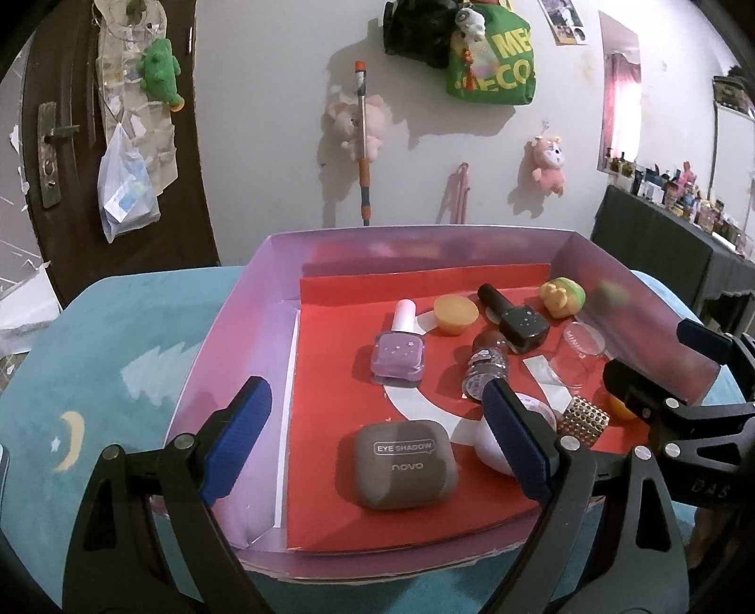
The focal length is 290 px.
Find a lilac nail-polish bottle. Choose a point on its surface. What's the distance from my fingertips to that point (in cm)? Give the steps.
Where the fingertips would meet: pixel (374, 377), depth ~ 13.1 cm
Lilac nail-polish bottle: pixel (399, 348), depth ~ 19.0 cm
Ahead = object depth - fingertip depth = 19.0 - 13.1 = 5.9 cm
Right of the fingertips ~ 1.7 cm
Down from the fingertips ~ -0.4 cm
Straight-line distance = sqrt(ahead**2 + right**2 + down**2) = sqrt(5.9**2 + 1.7**2 + (-0.4)**2) = 6.2 cm
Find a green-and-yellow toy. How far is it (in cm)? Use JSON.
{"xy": [562, 295], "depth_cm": 21.7}
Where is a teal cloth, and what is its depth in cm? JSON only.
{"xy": [147, 346], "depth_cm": 21.3}
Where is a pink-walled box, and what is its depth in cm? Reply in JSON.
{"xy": [253, 335], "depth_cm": 17.4}
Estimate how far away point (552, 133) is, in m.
0.89
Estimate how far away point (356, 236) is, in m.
0.24
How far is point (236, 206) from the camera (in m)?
1.09
